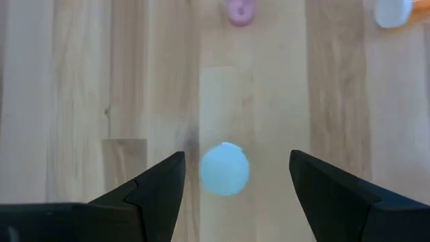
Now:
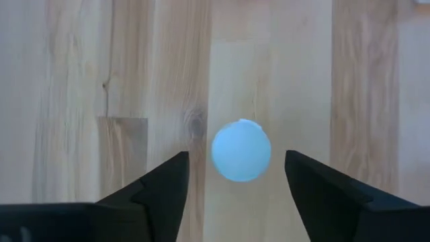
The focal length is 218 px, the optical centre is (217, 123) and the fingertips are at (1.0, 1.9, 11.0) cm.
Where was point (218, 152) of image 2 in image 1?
[205, 171]
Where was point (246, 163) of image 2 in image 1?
[229, 181]
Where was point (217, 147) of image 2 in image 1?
[204, 168]
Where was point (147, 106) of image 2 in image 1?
[145, 128]
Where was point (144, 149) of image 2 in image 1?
[143, 166]
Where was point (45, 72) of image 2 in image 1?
[53, 102]
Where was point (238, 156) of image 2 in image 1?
[222, 175]
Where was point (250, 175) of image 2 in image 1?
[235, 190]
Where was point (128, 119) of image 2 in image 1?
[129, 141]
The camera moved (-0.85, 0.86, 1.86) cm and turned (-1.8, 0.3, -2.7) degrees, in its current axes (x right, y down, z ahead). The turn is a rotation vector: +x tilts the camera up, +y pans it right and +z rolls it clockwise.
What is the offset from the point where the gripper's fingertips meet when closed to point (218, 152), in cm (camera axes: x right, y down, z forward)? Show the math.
Match in image 1: (205, 171)
Lens distortion: small
Without the rotation = (205, 171) rotated by (1.8, -0.3, 2.7) degrees = (202, 163)
Shift in x = 202 - 218 = -16 px
Pixels from centre = 202 - 217 = -15 px
Depth = (focal length * move right - pixels from centre * move ahead) / shift = (218 * (-0.85) - (-15) * 1.86) / (-16) = (-185.3 - (-27.9)) / (-16) = -157.4 / (-16) = 9.8 cm
Right of the camera = (x - centre x) * depth / focal length = (218 - 217) * 9.8 / 218 = 0.0 cm
Down from the camera = (y - centre y) * depth / focal length = (152 - 123) * 9.8 / 218 = 1.3 cm
Offset = (right, down, depth) - fingertips = (0.0, 1.3, 9.8) - (1.0, 1.9, 11.0) = (-1.0, -0.6, -1.2) cm
Between the fingers? yes
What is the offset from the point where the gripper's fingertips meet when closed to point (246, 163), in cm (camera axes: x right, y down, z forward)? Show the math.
Match in image 1: (229, 181)
Lens distortion: small
Without the rotation = (229, 181) rotated by (1.8, -0.3, 2.7) degrees = (225, 174)
Shift in x = 225 - 246 = -21 px
Pixels from centre = 225 - 217 = 8 px
Depth = (focal length * move right - pixels from centre * move ahead) / shift = (218 * (-0.85) - 8 * 1.86) / (-21) = (-185.3 - 14.88) / (-21) = -200.18 / (-21) = 9.5 cm
Right of the camera = (x - centre x) * depth / focal length = (246 - 217) * 9.5 / 218 = 1.3 cm
Down from the camera = (y - centre y) * depth / focal length = (163 - 123) * 9.5 / 218 = 1.7 cm
Offset = (right, down, depth) - fingertips = (1.3, 1.7, 9.5) - (1.0, 1.9, 11.0) = (0.3, -0.2, -1.5) cm
Between the fingers? yes
